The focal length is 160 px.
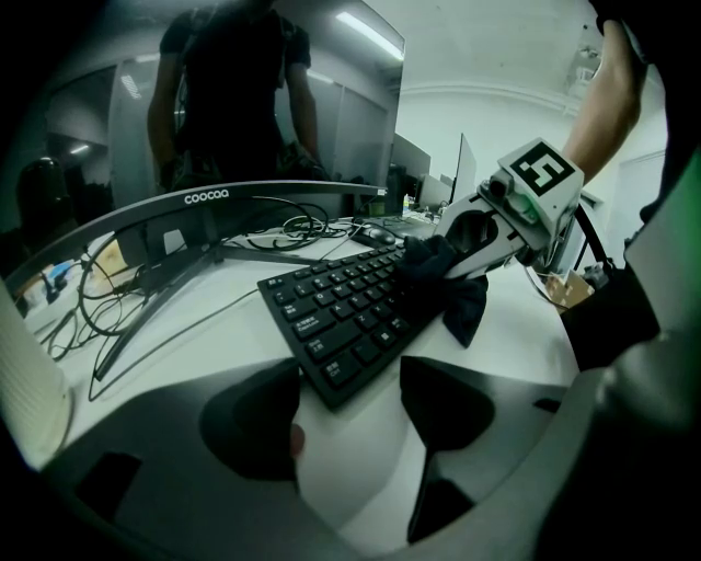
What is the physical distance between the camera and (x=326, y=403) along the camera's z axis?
7.8 centimetres

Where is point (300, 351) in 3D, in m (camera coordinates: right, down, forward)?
(-0.036, 0.052, 0.110)

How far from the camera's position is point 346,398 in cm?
8.1

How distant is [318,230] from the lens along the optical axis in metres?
0.391

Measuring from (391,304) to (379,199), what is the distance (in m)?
0.528

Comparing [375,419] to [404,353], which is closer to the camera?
[375,419]

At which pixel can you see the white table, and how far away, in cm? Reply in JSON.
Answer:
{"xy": [207, 329], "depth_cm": 11.9}

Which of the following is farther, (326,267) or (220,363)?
(326,267)

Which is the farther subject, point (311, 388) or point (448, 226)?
point (448, 226)

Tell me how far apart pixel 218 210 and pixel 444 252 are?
382 millimetres

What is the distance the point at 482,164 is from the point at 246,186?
3345 millimetres

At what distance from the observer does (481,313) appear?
0.464 feet

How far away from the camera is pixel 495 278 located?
0.857 ft

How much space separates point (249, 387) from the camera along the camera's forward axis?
4.6 centimetres

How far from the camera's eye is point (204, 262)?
0.191 m

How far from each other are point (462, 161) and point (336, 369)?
1046 millimetres

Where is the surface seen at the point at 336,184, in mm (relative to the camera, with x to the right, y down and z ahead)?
(-22, -144, 231)

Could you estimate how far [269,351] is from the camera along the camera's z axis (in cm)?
11.4
